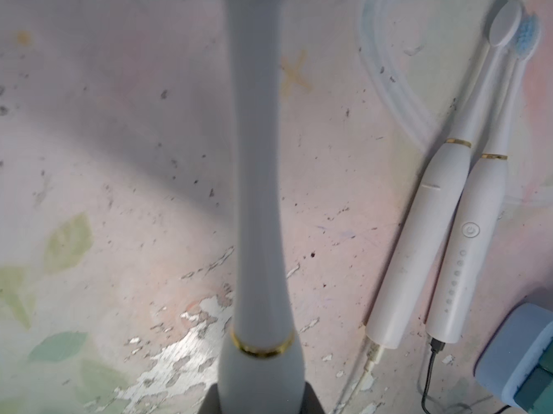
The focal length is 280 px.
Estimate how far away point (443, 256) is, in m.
0.22
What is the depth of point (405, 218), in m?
0.20
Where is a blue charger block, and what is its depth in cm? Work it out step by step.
Location: (516, 349)
Edge pixels: (489, 391), (551, 311)
Size in the image = sqrt((551 - 489)^2 + (391 - 311)^2) = 101 px
True size ≈ 9.4 cm
Depth = focal length * true size / size in the image = 280 * 9.4 / 101 = 26.1 cm
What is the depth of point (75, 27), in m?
0.11
